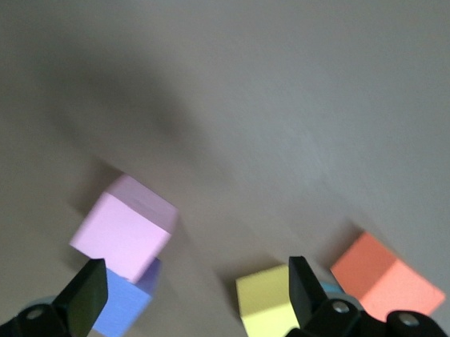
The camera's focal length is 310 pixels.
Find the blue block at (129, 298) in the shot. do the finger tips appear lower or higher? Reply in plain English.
In the shot, the finger tips appear higher than the blue block at (129, 298).
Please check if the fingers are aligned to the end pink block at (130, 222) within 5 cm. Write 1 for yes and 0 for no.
0
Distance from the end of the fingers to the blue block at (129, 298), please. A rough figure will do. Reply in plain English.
Approximately 14 cm.
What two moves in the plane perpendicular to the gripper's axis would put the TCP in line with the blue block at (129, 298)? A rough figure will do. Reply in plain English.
The sideways and vertical offset from the gripper's axis to the blue block at (129, 298) is 7 cm left and 8 cm down.
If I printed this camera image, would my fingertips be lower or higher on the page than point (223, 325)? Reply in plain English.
The fingertips are higher in the camera image.
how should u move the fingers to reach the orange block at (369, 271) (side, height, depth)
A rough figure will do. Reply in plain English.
You'd move 15 cm right, 7 cm down and 12 cm forward.
